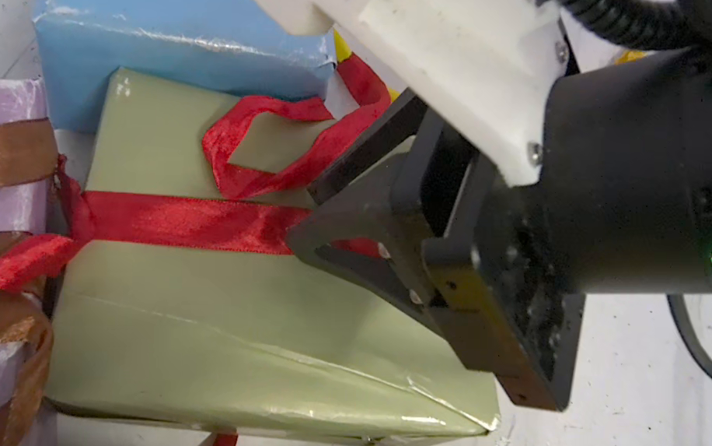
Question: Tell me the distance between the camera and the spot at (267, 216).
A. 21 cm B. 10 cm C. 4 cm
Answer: A. 21 cm

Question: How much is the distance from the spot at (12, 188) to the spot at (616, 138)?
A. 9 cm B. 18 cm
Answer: B. 18 cm

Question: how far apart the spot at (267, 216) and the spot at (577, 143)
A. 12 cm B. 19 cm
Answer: A. 12 cm

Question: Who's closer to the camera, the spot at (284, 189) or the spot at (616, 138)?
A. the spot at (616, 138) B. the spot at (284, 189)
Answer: A. the spot at (616, 138)

